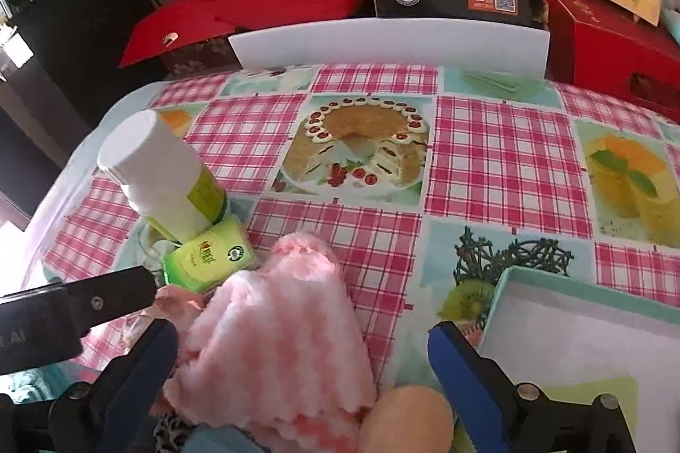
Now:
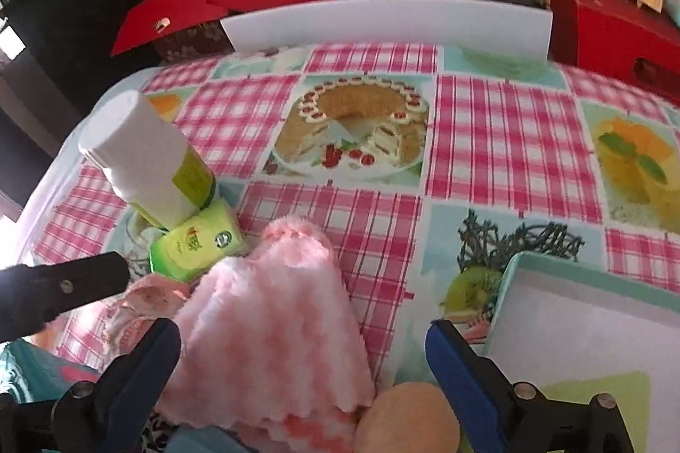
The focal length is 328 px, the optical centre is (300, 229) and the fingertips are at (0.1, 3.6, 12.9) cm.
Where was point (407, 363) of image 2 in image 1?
[407, 368]
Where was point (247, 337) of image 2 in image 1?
[260, 344]
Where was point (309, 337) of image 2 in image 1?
[317, 345]
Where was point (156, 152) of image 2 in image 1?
[172, 169]
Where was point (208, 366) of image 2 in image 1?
[225, 371]
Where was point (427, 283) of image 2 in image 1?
[425, 295]
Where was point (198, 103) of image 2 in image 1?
[208, 120]
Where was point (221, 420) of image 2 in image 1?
[236, 420]
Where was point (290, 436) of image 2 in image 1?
[299, 435]
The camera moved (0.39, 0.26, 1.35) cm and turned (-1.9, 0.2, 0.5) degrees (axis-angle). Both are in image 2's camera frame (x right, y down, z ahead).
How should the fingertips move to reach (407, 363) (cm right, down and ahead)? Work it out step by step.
In image 1: (407, 368)
Lens distortion: too large to triangulate
Depth by eye ~ 14.2 cm
Right of the camera ~ 5.2 cm
Down from the camera ~ 6.4 cm
Offset = (right, down, depth) - fingertips = (5.2, 6.4, 14.2) - (0.1, 3.6, 12.9) = (5.1, 2.8, 1.3) cm
Between the fingers? no
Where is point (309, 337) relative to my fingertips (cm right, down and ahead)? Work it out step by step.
In image 1: (317, 345)
Lens distortion: small
Corrected for the turn = (317, 345) rotated by (1.9, -0.2, -0.5) degrees = (317, 333)
Disparity in x = 317 - 309 = 8 px, too small to triangulate
Depth by eye ~ 13.2 cm
Right of the camera ~ 0.4 cm
Down from the camera ~ 4.5 cm
Offset = (right, down, depth) - fingertips = (0.4, 4.5, 13.2) - (0.1, 3.6, 12.9) = (0.3, 0.9, 0.3) cm
Between the fingers? yes
